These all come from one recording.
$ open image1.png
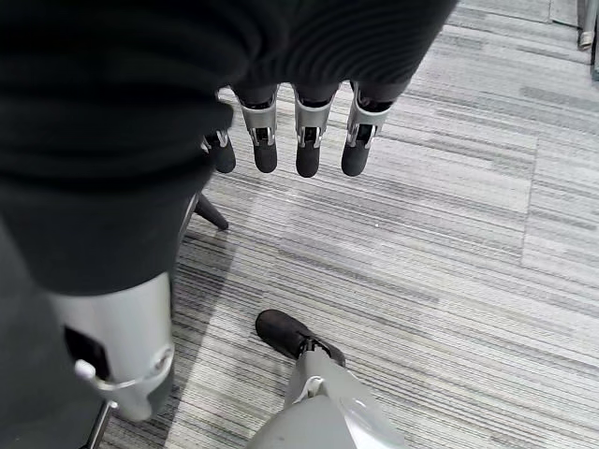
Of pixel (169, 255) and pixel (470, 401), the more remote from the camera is pixel (470, 401).
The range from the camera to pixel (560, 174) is 23.6 inches.
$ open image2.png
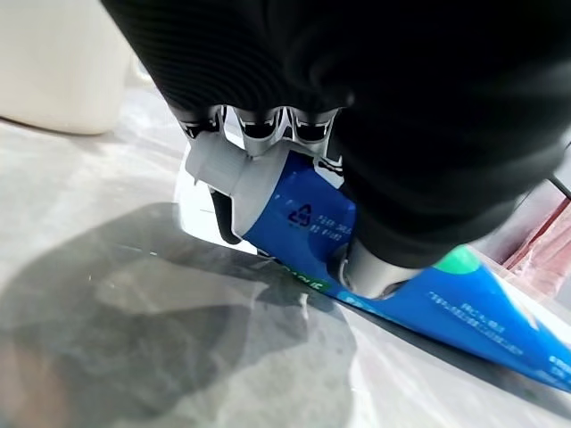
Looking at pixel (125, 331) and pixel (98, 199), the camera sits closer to pixel (125, 331).
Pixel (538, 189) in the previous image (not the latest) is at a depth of 23.5 inches.
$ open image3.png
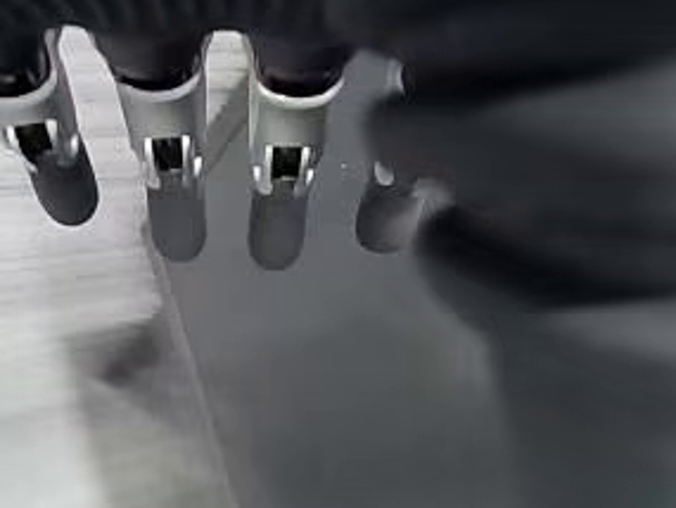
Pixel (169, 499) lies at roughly 25.9 inches from the camera.
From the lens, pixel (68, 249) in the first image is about 2.7 inches away.
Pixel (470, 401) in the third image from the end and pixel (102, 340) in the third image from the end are 24.6 inches apart.
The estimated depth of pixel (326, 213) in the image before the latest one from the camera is 5.8 inches.
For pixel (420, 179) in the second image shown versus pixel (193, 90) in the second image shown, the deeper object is pixel (193, 90) in the second image shown.
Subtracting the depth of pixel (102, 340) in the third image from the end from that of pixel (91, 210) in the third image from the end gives -0.9 inches.
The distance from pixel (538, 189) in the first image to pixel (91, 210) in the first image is 30.4 inches.
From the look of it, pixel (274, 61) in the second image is 2.6 inches from the camera.
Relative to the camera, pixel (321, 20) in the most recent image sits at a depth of 3.3 inches.
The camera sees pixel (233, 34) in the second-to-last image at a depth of 2.5 inches.
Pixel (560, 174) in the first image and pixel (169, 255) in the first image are 31.2 inches apart.
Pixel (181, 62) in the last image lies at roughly 5.2 inches from the camera.
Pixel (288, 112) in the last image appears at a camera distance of 5.9 inches.
